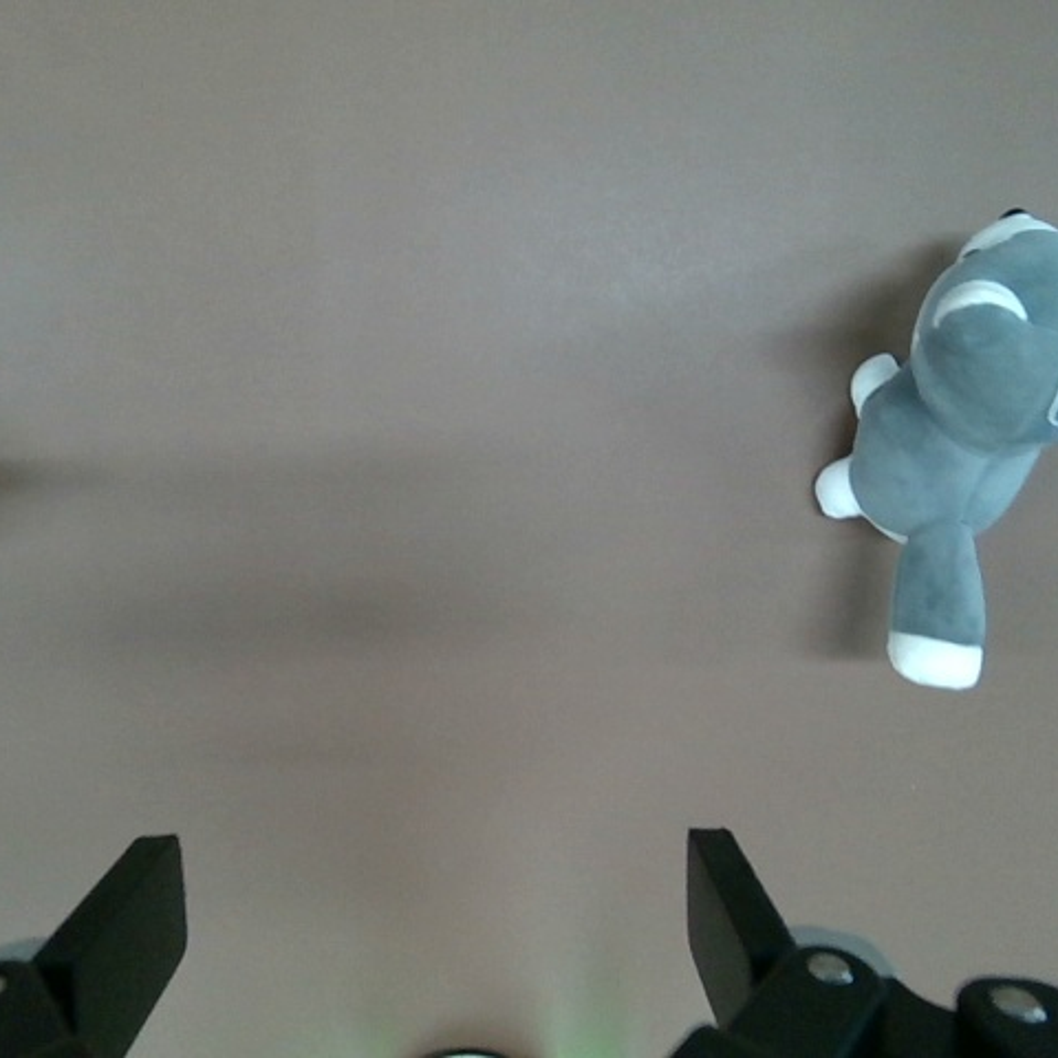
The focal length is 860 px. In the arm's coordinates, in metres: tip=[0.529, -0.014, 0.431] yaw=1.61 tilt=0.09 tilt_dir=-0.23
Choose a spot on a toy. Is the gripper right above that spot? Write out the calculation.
Toy: at (1039, 336)
Going straight down, the gripper lands at: (485, 491)
Gap right in the picture ~ 0.279 m
Gap up in the picture ~ 0.099 m
Picture right, in the arm's axes = (cos(yaw), sin(yaw)) = (cos(1.61), sin(1.61)) = (-0.039, 0.999)
Picture up, in the arm's axes = (-sin(yaw), cos(yaw)) = (-0.999, -0.039)
Move = gap right * picture right + gap up * picture up = 0.279 * (-0.039, 0.999) + 0.099 * (-0.999, -0.039) = (-0.110, 0.275) m
New position = tip + move = (0.529, -0.014) + (-0.110, 0.275) = (0.419, 0.261) m
Distance to move = sqrt((-0.110)**2 + 0.275**2) = 0.296 m
Lined up (within 0.02 m)? 0.296 >= 0.02, so no
